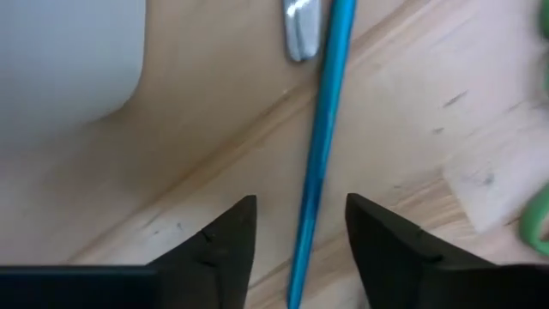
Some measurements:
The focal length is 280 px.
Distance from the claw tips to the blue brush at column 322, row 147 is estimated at 2.4 centimetres.
